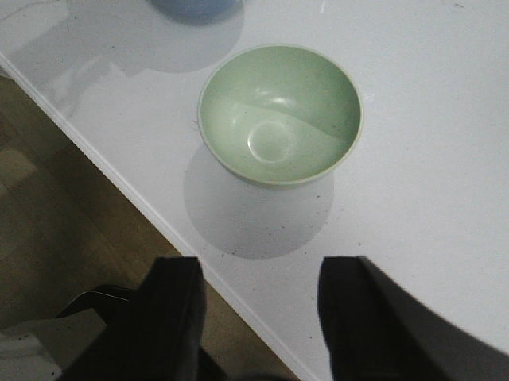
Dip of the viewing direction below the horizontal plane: 68 degrees
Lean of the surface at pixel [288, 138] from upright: 75 degrees
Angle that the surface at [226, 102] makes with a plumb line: 30 degrees
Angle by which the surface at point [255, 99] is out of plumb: 53 degrees
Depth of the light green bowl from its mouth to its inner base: 5.3 centimeters
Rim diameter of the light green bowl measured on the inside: 12.2 centimeters
